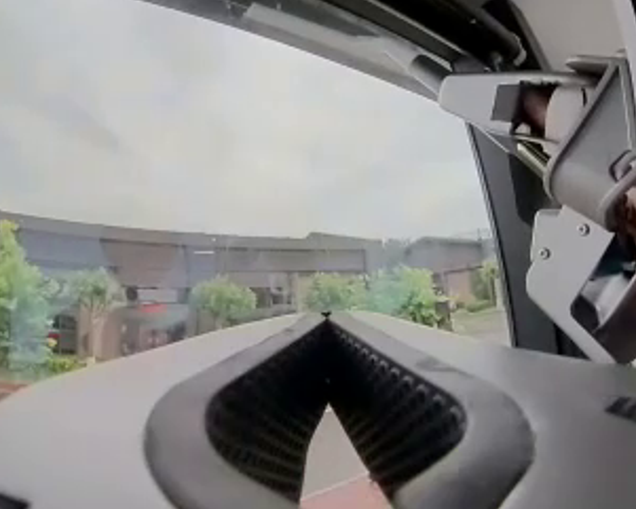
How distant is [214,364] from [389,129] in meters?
0.319

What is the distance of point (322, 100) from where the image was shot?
11.35 inches

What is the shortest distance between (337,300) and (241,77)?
218 millimetres

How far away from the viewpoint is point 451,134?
1.271 feet

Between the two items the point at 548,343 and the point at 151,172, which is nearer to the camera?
the point at 151,172

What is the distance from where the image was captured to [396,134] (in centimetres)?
33.6

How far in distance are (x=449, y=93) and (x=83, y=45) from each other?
10.86 inches

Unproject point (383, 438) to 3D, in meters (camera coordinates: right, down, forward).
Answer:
(0.019, 0.055, 0.093)

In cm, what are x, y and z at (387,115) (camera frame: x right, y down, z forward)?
(8.1, -15.6, 33.1)

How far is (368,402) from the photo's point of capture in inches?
3.81

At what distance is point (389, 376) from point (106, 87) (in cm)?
25.8

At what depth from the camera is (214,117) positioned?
0.773 feet

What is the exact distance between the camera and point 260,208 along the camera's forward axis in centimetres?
26.0

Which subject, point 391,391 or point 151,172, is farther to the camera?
point 151,172

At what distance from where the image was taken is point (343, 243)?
29.7 cm

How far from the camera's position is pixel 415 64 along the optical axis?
20.8cm

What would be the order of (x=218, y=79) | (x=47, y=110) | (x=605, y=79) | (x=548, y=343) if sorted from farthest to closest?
(x=548, y=343) > (x=218, y=79) > (x=47, y=110) > (x=605, y=79)

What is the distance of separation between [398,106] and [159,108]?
26.5cm

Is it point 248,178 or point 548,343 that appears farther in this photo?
point 548,343

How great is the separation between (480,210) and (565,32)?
1.519 feet

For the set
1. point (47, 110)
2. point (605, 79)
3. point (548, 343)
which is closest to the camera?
point (605, 79)

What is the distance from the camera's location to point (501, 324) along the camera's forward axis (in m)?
0.396

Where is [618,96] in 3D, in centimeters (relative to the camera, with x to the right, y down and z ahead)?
(10.3, -4.6, 7.3)
